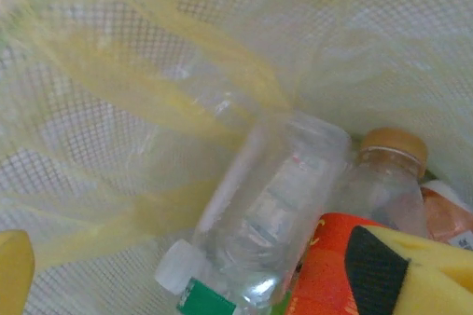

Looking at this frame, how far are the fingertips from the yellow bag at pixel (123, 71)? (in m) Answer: 0.072
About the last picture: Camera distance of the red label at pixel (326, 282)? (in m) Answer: 0.188
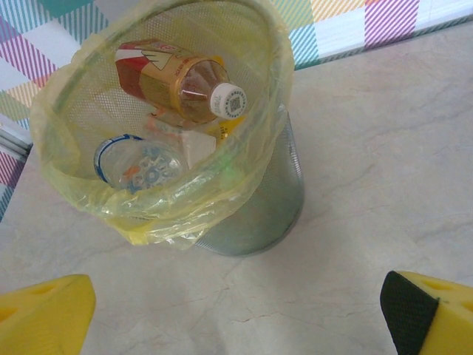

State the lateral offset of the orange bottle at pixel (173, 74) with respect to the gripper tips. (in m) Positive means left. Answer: +0.058
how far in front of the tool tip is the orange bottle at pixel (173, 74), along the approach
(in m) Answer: 0.219
